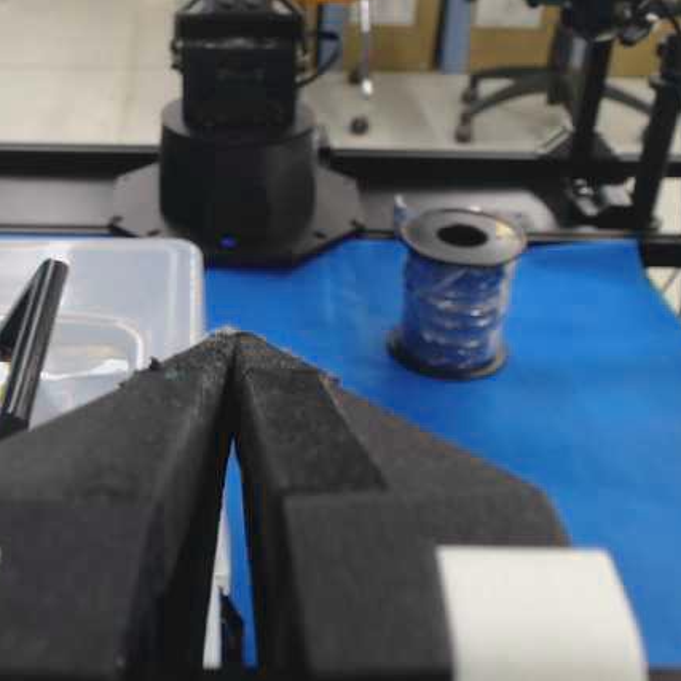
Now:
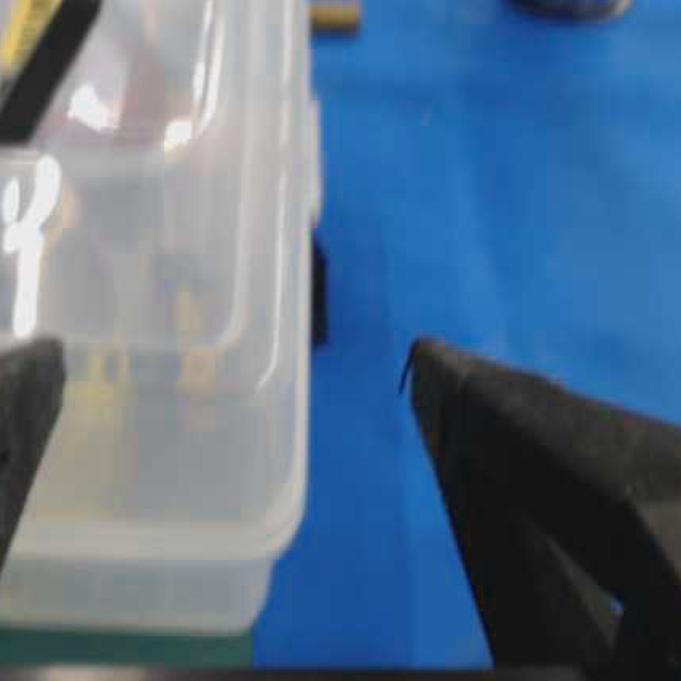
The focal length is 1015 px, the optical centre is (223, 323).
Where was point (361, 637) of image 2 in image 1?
out of view
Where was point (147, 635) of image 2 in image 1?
out of view
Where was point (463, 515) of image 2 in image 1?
on the gripper
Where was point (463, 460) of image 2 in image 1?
on the gripper
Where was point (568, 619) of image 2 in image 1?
on the gripper
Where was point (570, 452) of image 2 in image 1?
on the gripper
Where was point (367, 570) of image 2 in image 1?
out of view
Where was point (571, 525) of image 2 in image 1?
on the gripper
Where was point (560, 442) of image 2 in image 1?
on the gripper
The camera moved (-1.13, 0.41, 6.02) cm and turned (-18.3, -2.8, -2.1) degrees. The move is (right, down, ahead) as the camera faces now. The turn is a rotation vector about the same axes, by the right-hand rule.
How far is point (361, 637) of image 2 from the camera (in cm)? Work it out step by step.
Match in image 1: out of view, so can't triangulate
Depth: about 32.7 cm
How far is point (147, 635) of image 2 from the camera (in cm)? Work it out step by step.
Match in image 1: out of view, so can't triangulate
Depth: about 32.6 cm
